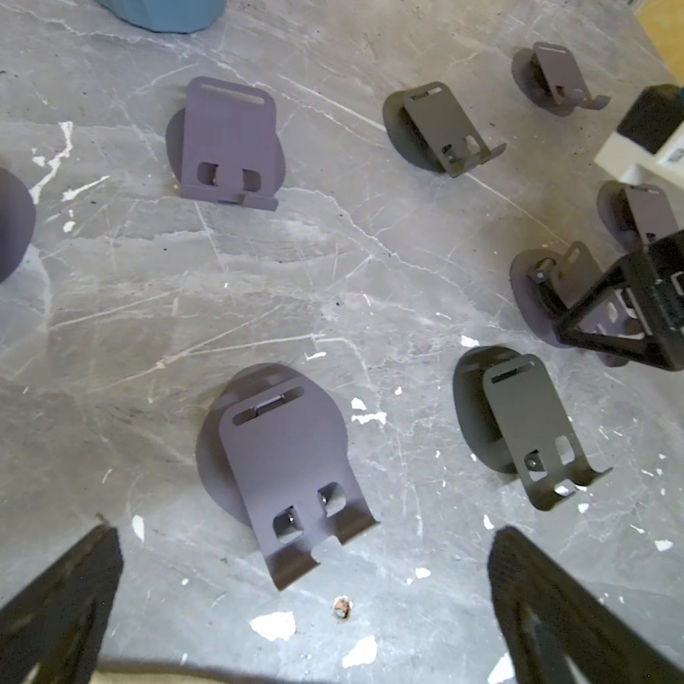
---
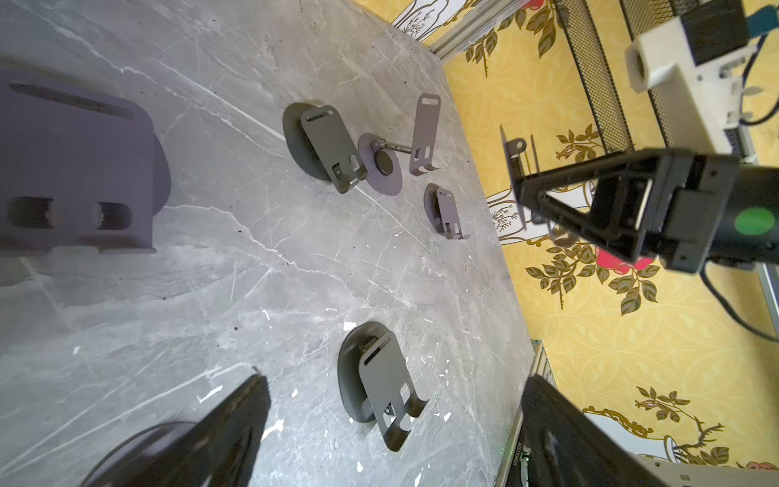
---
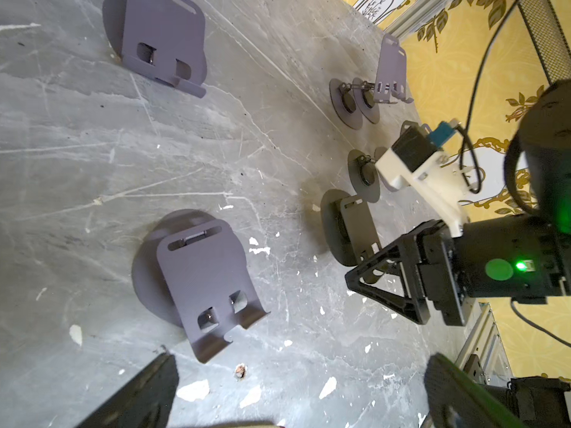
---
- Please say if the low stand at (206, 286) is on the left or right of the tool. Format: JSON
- {"value": "left"}
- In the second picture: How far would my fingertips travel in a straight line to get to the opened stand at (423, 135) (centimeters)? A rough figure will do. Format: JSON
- {"value_cm": 28}
